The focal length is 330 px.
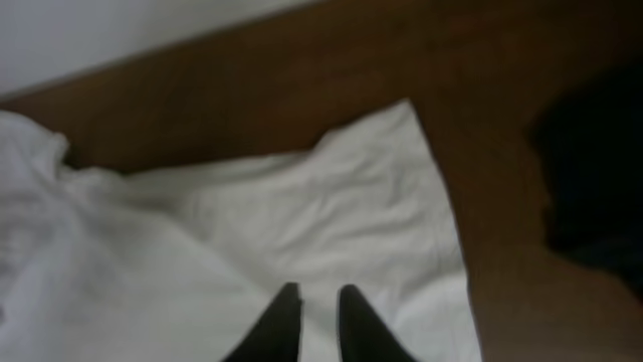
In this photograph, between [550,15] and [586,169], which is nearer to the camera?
[586,169]

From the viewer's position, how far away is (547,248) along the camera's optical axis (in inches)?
10.99

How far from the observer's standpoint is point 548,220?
0.284m

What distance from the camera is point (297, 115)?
36.2cm

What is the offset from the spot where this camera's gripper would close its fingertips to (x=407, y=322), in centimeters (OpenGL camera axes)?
(7.8, -9.1, -19.1)

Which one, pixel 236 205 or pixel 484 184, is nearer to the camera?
pixel 484 184

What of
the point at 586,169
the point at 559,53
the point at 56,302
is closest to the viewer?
the point at 586,169

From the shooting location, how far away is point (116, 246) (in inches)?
14.76

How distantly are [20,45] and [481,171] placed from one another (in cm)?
56.0

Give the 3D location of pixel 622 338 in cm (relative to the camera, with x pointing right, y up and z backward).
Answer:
(23.8, -12.4, -25.4)

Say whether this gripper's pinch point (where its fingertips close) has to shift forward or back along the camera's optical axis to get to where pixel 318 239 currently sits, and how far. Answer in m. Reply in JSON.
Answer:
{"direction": "forward", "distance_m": 0.225}

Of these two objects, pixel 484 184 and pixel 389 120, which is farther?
pixel 389 120

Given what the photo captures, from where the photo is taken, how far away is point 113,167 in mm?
403

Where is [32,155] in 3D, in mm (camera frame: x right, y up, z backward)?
(-388, 33, -437)

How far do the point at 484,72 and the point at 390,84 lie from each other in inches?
3.70

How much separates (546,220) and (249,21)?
1.287ft

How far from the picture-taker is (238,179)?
360 mm

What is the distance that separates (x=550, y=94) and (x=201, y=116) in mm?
372

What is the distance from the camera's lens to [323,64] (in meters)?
0.371

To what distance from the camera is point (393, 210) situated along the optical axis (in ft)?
1.027

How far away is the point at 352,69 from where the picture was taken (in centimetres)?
36.1

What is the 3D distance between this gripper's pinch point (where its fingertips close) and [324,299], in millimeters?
226

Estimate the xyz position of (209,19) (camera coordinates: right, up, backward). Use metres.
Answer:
(-0.136, 0.200, -0.405)

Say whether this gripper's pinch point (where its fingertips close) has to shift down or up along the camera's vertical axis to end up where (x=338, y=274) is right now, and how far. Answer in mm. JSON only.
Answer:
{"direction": "down", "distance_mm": 54}

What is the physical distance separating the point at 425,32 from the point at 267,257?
0.960 feet

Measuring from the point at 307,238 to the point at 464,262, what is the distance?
14.6 cm

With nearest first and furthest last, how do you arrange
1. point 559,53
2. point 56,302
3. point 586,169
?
point 586,169, point 559,53, point 56,302
